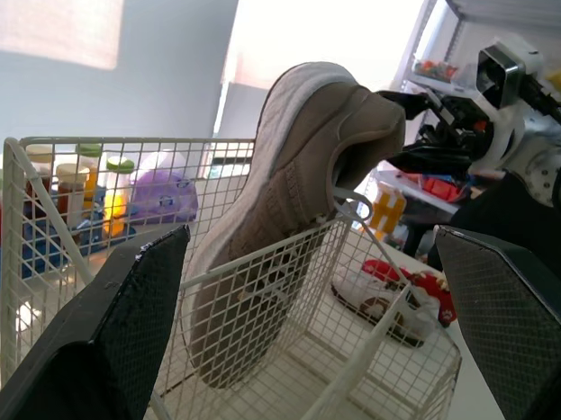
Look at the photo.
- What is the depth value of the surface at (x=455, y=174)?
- 0.295 m
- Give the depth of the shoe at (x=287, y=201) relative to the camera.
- 0.251 m
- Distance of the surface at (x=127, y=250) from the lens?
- 0.074 m
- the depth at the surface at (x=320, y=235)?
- 0.282 m
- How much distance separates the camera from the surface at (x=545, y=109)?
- 0.294 m
